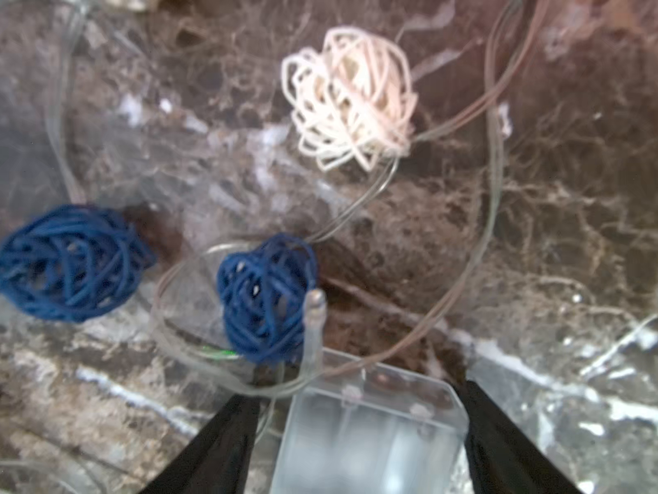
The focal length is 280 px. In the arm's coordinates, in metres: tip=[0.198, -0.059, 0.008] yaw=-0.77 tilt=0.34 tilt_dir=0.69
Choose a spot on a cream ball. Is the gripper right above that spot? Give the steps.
Cream ball: at (349, 94)
Where the gripper would land: (357, 396)
Error right in the picture ≈ -0.002 m
Error up in the picture ≈ 0.090 m
Picture right, in the arm's axes = (cos(yaw), sin(yaw)) = (cos(-0.77), sin(-0.77)) = (0.718, -0.696)
Picture up, in the arm's axes = (-sin(yaw), cos(yaw)) = (0.696, 0.718)
Move = error right × picture right + error up × picture up = -0.002 × (0.718, -0.696) + 0.090 × (0.696, 0.718) = (0.061, 0.066) m
Goal = tip + move = (0.198, -0.059) + (0.061, 0.066) = (0.259, 0.007) m
Length of the move = √(0.061² + 0.066²) = 0.090 m
Lined up (within 0.02 m)? 0.090 ≥ 0.02, so no
